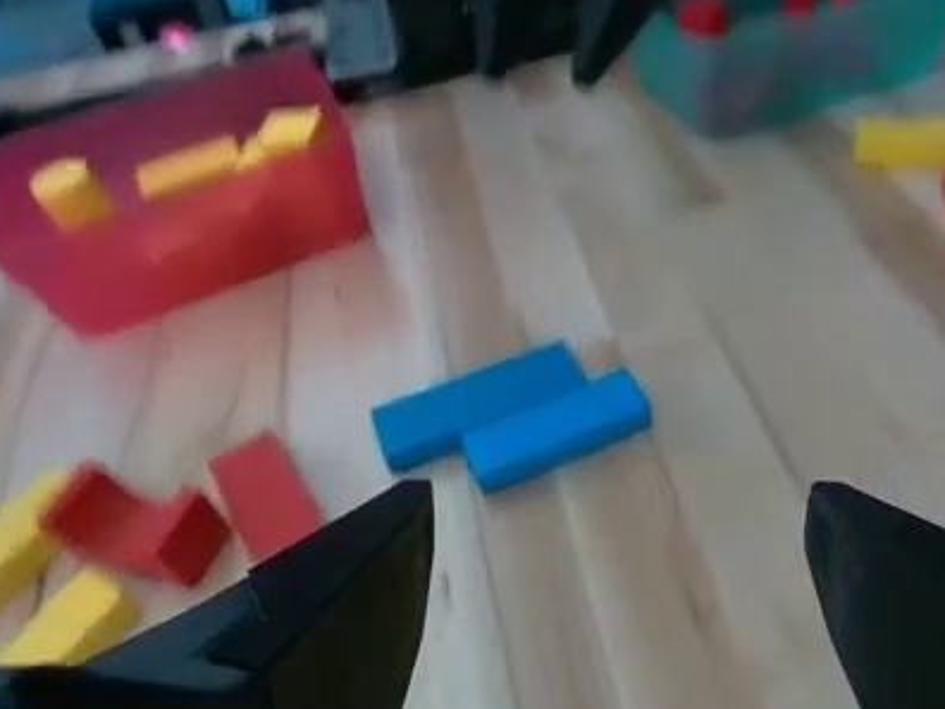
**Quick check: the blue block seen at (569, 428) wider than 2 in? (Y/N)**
N

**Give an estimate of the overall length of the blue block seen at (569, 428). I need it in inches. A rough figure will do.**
3

